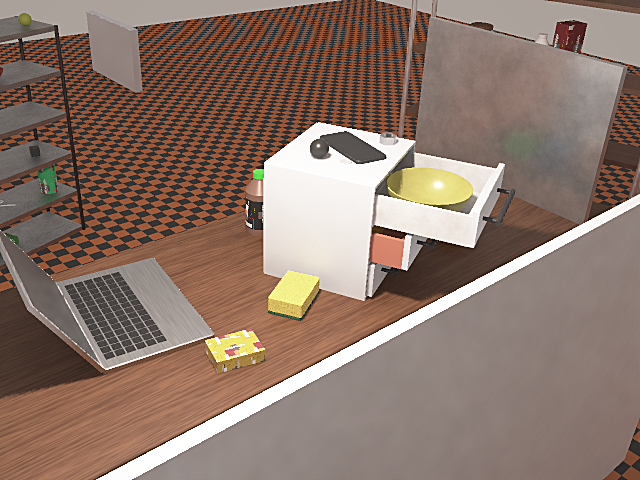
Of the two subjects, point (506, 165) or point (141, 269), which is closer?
point (141, 269)

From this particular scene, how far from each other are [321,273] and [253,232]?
27.1 cm

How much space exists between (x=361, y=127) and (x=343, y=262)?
8.905ft

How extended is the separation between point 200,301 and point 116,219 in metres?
1.673

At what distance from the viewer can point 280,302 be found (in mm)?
1359

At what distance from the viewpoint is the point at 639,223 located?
1.265 meters

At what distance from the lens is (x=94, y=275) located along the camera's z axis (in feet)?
4.762

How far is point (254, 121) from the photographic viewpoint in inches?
159.05

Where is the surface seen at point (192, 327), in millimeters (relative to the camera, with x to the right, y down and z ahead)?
(-237, 163, 1313)

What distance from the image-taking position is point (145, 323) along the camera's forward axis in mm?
1316

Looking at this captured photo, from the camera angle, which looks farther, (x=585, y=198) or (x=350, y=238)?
(x=585, y=198)

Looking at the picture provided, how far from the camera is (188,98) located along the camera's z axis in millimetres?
4340

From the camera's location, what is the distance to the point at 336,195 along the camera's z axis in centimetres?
135.0

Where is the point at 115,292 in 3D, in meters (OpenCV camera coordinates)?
(-0.406, 0.104, 1.400)

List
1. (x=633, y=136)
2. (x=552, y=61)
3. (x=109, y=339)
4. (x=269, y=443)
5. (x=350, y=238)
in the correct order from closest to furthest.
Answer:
(x=269, y=443) < (x=109, y=339) < (x=350, y=238) < (x=552, y=61) < (x=633, y=136)

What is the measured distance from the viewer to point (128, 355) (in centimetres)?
123.5

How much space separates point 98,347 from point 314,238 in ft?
1.505
